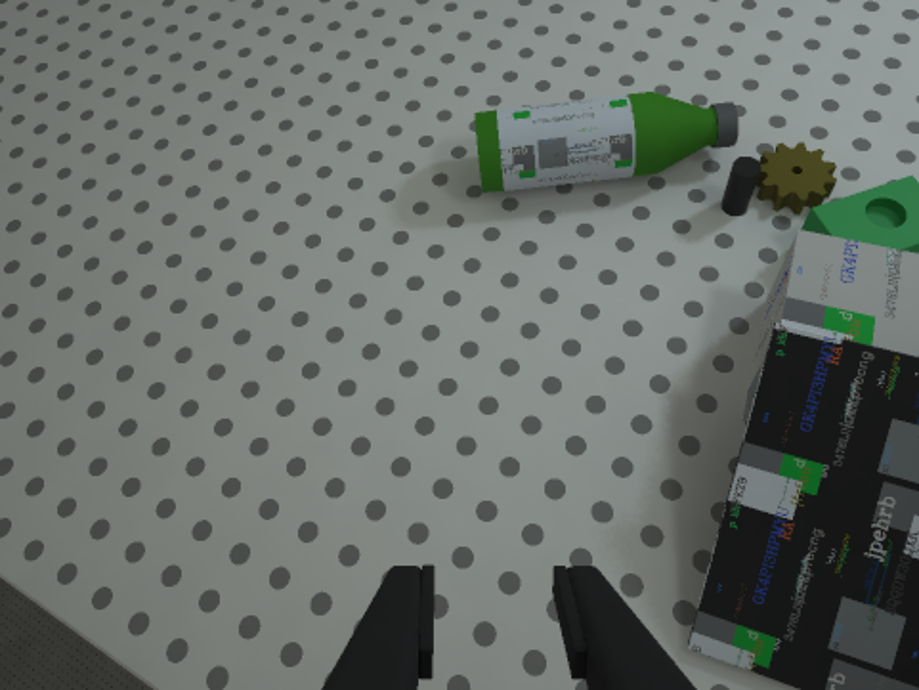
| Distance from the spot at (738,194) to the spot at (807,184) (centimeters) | 5 |
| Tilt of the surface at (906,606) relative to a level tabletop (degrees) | 31 |
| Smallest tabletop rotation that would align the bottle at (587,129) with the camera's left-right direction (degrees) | 3 |
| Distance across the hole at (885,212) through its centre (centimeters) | 2 |
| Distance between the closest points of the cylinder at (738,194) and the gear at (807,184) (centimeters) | 1 |
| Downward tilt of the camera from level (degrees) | 62 |
